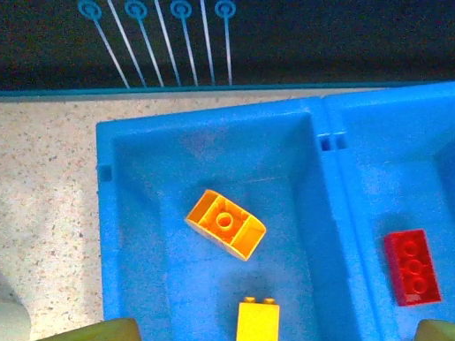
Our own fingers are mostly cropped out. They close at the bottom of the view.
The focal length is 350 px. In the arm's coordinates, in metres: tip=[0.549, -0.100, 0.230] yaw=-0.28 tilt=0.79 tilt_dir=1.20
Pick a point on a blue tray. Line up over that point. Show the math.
Blue tray: pixel (451, 159)
Spot straight below the gripper: (254, 328)
Error right in the picture ≈ 0.177 m
Error up in the picture ≈ 0.149 m
Picture right, in the arm's axes = (cos(yaw), sin(yaw)) = (cos(-0.28), sin(-0.28)) = (0.961, -0.276)
Picture up, in the arm's axes = (-sin(yaw), cos(yaw)) = (0.276, 0.961)
Move = error right × picture right + error up × picture up = 0.177 × (0.961, -0.276) + 0.149 × (0.276, 0.961) = (0.211, 0.094) m
Goal = tip + move = (0.549, -0.100) + (0.211, 0.094) = (0.760, -0.006) m
Length of the move = √(0.211² + 0.094²) = 0.231 m
Lined up to begin with (within 0.02 m)? 0.231 ≥ 0.02, so no
